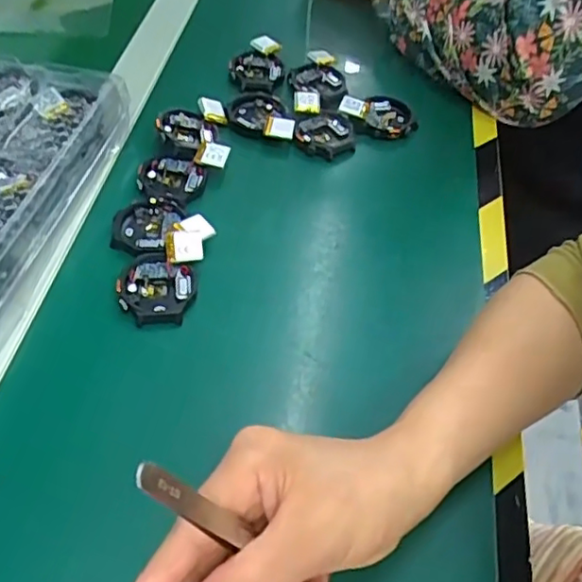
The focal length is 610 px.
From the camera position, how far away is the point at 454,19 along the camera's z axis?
0.529 m

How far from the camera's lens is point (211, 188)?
0.459 meters

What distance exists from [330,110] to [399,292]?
0.597 ft

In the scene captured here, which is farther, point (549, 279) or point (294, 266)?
point (294, 266)

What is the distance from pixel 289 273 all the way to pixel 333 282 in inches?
1.23

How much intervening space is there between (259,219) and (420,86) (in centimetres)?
22.5

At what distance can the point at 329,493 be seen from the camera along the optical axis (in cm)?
23.1

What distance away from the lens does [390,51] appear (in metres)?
0.599

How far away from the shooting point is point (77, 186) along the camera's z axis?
1.421 feet

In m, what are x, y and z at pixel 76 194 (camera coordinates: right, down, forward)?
(-0.151, -0.068, 0.431)

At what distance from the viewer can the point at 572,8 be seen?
1.540 feet

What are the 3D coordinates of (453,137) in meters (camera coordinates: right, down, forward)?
(0.140, -0.132, 0.526)

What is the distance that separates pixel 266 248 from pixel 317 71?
0.206 meters

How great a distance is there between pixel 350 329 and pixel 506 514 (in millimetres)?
144

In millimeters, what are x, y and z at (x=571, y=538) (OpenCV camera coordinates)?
(243, 214, 531)

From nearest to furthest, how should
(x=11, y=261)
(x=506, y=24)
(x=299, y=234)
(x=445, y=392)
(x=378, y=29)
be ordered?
1. (x=445, y=392)
2. (x=11, y=261)
3. (x=299, y=234)
4. (x=506, y=24)
5. (x=378, y=29)

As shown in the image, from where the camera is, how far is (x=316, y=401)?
14.46 inches

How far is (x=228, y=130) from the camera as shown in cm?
49.8

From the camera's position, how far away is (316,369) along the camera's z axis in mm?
377

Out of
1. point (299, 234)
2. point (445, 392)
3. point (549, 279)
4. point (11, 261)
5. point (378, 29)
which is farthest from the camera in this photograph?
point (378, 29)

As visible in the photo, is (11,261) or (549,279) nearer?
(549,279)

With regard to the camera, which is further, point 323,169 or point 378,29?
point 378,29

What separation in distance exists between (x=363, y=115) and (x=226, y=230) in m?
0.174
